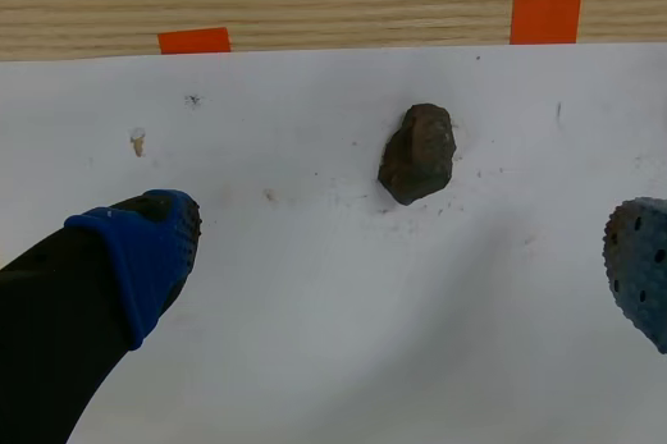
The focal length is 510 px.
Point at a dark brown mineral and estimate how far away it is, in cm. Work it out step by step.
Location: (417, 154)
Opposite edges: (404, 203), (436, 106)
Size in the image = √((436 − 404)² + (203 − 106)²) = 102 px
True size ≈ 3.0 cm
Distance = focal length × true size / size in the image = 510 × 3.0 / 102 = 15.0 cm
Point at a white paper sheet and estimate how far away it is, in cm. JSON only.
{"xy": [353, 378], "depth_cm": 18.5}
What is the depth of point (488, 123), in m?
0.156
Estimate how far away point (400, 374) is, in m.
0.185
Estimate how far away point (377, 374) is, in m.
0.185
